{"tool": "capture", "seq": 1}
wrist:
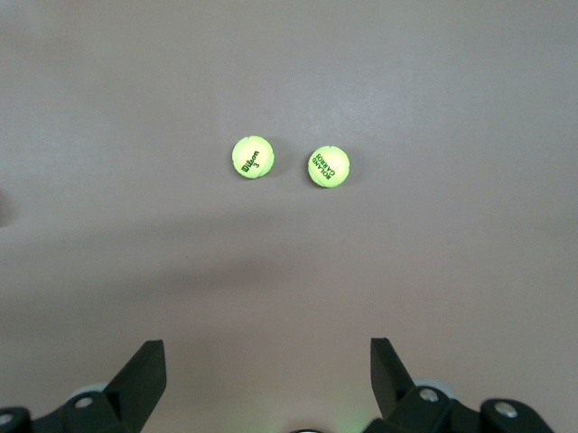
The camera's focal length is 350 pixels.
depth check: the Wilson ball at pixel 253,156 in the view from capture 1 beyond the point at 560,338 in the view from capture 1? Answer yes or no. No.
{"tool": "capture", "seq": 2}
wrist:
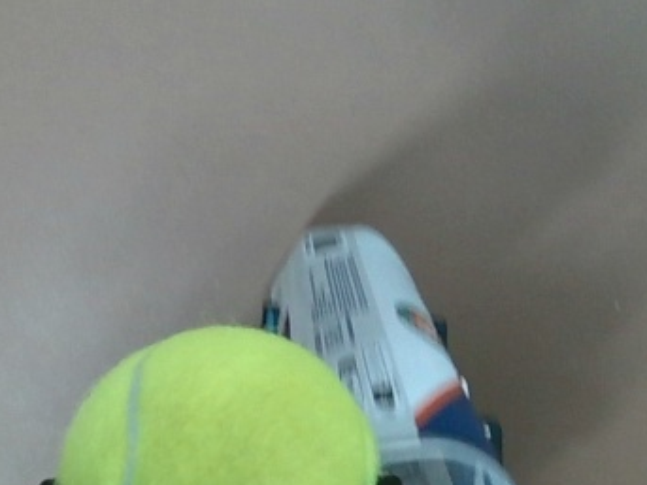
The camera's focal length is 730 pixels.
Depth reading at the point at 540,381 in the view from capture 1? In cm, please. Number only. 68.8
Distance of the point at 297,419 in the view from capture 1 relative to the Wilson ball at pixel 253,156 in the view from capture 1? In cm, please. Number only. 53.3
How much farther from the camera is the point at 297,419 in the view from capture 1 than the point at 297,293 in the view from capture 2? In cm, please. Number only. 38.7
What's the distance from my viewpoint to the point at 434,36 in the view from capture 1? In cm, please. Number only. 57.8
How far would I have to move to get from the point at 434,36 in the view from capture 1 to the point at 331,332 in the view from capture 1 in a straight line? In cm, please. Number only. 55.4
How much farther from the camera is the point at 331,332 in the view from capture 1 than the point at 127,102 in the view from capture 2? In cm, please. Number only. 28.3
